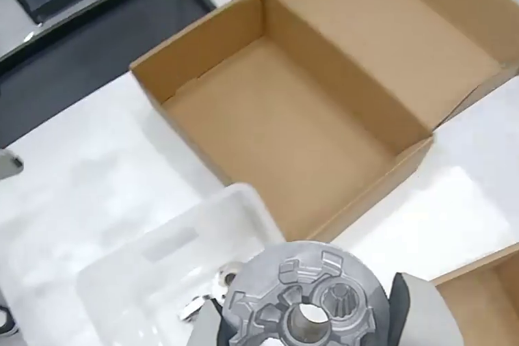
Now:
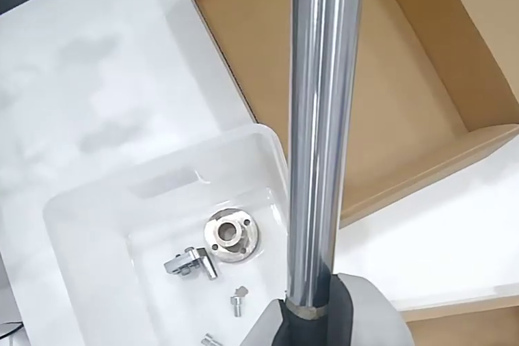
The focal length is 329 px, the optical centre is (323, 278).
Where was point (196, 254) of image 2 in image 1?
[202, 301]
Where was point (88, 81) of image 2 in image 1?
[88, 189]
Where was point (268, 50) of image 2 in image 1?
[228, 134]
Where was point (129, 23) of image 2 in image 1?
[114, 139]
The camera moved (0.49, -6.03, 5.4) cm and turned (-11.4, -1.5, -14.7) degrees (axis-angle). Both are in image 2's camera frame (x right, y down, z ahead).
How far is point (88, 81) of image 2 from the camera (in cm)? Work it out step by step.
Match in image 1: (88, 189)
Lens distortion: too large to triangulate
Depth by eye: about 34.9 cm
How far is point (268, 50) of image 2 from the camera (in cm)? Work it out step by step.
Match in image 1: (228, 134)
Lens distortion: too large to triangulate
Depth by eye: about 34.9 cm
